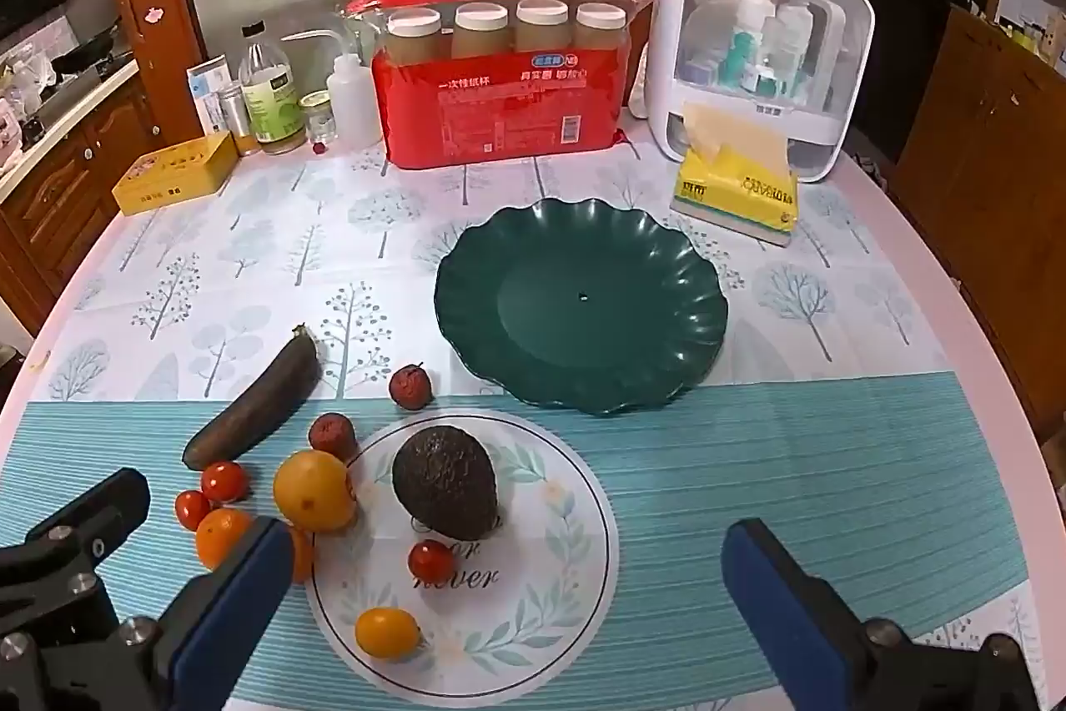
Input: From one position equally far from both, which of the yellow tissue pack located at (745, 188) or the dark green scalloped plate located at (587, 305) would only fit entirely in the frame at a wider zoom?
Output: the dark green scalloped plate
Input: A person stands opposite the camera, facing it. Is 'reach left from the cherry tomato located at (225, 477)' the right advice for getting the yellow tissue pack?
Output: yes
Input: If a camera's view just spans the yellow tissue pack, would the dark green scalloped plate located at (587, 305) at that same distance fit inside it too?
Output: no
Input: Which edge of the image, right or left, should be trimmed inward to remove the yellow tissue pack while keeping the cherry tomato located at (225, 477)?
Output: right
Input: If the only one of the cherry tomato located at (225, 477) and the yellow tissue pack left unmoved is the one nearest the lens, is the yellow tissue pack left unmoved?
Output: no
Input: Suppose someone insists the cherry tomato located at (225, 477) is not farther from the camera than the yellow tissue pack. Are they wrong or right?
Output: right
